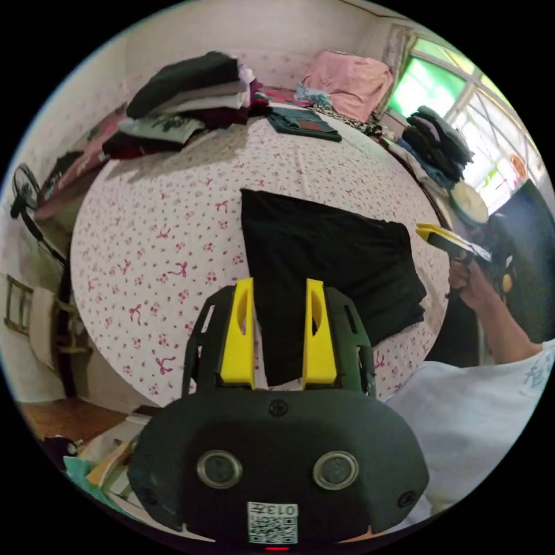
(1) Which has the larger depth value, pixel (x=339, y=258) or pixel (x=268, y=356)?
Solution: pixel (x=339, y=258)
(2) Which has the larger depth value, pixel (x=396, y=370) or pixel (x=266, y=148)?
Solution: pixel (x=266, y=148)
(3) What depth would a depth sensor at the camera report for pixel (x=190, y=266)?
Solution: 263 millimeters
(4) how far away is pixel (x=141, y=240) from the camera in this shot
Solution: 258 millimeters
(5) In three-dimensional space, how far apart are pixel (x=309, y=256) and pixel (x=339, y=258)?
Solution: 65 millimeters
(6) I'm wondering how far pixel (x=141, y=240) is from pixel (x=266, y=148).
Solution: 451 millimeters
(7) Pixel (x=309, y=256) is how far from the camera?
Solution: 301 millimeters
